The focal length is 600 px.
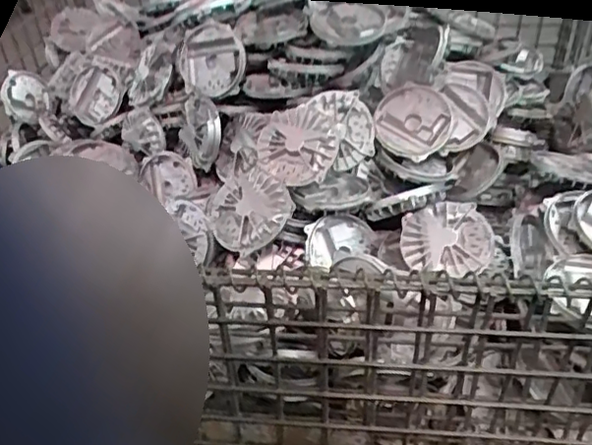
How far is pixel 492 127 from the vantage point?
34.91 inches

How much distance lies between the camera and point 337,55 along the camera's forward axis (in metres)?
0.96

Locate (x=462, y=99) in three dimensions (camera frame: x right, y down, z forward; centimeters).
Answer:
(26.3, -19.3, 94.3)

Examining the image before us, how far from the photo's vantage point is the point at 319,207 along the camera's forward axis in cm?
78.0

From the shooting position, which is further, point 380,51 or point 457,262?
point 380,51

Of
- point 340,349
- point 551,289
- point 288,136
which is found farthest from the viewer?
point 288,136

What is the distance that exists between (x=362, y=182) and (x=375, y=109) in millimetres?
152

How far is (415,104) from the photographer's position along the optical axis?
0.90 metres

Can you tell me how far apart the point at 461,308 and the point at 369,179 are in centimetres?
34.6

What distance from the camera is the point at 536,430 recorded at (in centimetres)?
70.5

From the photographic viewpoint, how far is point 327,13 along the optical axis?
1.04m

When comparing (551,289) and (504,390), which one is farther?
(504,390)

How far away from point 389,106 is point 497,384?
46.3 cm

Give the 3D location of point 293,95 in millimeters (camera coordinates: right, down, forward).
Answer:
(-4, -196, 926)

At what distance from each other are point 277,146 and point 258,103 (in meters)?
0.15

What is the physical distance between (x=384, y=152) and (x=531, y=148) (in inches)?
8.61

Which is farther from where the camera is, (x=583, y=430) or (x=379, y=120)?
(x=379, y=120)

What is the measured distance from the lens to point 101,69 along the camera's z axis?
122.5cm

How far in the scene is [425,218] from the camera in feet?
2.45

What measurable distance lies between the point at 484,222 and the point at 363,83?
388 mm

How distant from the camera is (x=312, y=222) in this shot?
77.4 centimetres

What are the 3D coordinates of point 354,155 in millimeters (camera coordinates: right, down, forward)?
(87, -100, 885)

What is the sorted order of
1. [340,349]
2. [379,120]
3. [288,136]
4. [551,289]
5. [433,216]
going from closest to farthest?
1. [551,289]
2. [340,349]
3. [433,216]
4. [288,136]
5. [379,120]
